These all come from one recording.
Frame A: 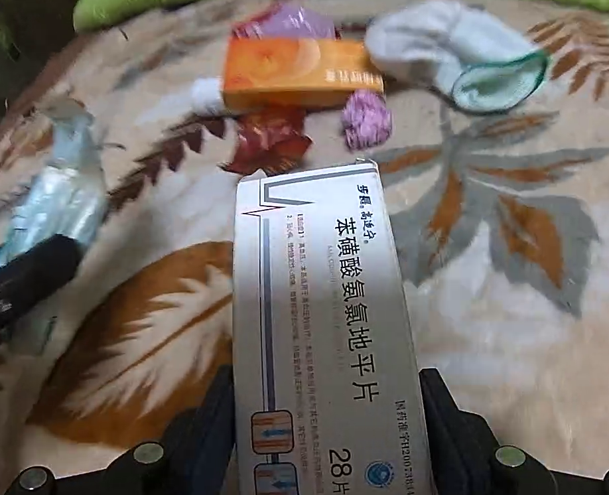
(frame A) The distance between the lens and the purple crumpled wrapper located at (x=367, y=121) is 22.0 cm.
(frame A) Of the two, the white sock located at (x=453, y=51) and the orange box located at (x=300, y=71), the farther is the orange box.
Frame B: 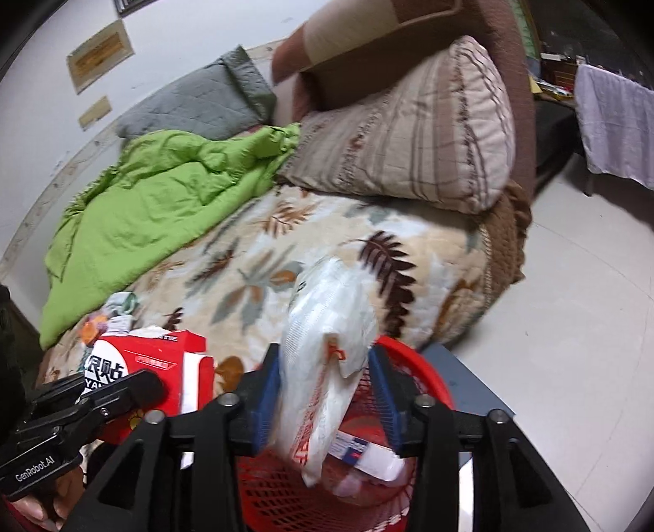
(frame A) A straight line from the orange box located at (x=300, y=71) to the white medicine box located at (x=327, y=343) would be 18.4 cm long.
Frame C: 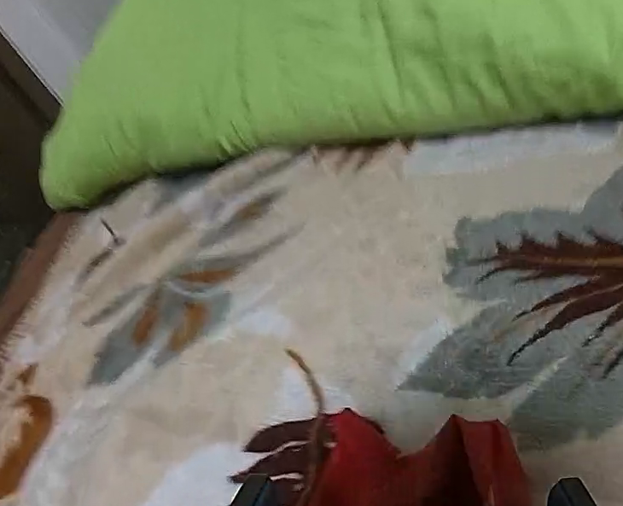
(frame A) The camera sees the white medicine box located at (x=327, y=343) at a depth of 10.8 cm.
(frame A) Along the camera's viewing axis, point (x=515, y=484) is 6.2 cm out.
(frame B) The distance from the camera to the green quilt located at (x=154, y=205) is 69.9 cm.
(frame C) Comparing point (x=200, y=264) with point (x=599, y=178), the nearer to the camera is point (x=599, y=178).
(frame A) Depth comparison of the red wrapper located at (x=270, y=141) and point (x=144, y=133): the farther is point (x=144, y=133).
